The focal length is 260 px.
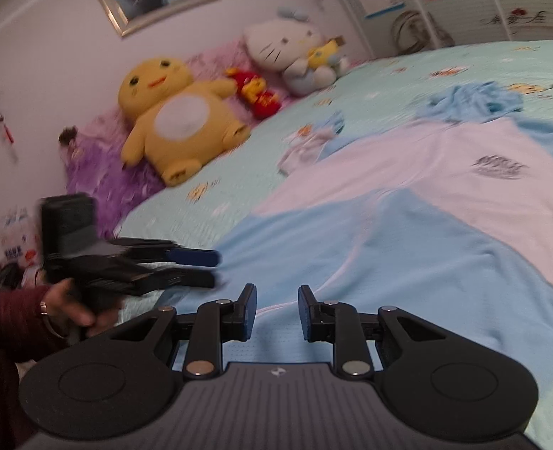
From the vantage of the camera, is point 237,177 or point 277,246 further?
point 237,177

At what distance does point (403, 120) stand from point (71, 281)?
0.520m

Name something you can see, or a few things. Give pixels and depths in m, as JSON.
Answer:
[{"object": "white cat plush", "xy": [282, 41], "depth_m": 1.146}, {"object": "big yellow plush", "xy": [179, 116], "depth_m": 0.911}]

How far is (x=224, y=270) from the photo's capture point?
0.318 meters

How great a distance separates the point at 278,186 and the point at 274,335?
1.014ft

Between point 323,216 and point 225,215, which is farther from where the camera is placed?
point 225,215

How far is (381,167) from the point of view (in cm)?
31.8

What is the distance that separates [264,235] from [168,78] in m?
0.944

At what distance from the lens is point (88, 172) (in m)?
0.912

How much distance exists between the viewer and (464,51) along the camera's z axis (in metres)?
0.681

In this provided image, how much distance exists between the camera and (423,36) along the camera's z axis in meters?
1.501

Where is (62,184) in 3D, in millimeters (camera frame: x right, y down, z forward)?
(-1053, -201, 977)

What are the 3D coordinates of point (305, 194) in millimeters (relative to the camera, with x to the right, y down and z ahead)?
(40, -42, 365)

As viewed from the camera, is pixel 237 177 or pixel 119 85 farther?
pixel 119 85

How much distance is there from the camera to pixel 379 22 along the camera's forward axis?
5.471ft

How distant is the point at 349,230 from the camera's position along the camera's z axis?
0.246 meters

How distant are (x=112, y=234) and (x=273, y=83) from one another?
1.127 meters

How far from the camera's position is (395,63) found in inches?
38.70
